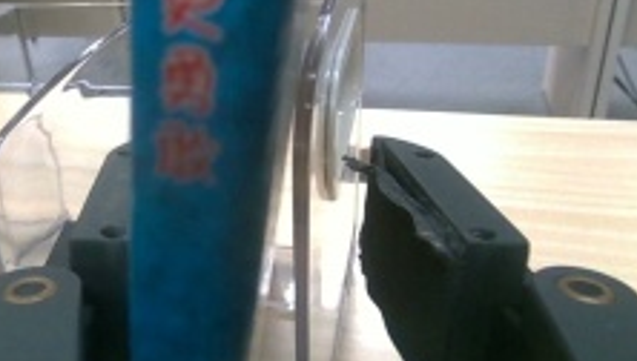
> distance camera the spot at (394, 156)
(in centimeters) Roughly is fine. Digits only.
11
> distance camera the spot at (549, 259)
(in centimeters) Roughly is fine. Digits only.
32
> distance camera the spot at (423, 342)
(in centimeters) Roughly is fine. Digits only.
9
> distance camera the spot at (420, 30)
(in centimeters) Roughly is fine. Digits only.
144
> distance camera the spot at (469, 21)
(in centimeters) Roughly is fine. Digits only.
141
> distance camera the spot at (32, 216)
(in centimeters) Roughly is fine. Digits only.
19
